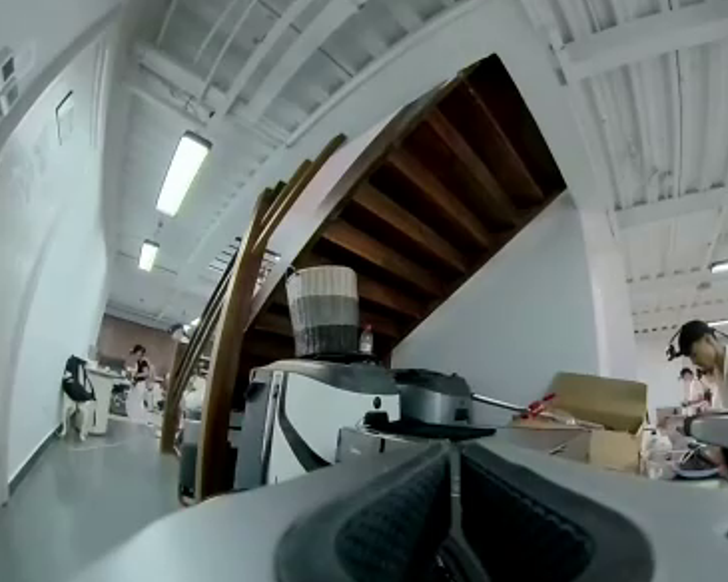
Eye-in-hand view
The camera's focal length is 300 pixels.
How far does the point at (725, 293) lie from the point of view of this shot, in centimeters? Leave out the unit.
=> 246.3
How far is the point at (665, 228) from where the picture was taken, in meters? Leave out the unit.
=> 2.001
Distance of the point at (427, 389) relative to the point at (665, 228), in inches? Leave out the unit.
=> 113.4
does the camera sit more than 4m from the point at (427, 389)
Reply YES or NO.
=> NO
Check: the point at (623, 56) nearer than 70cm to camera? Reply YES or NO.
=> NO
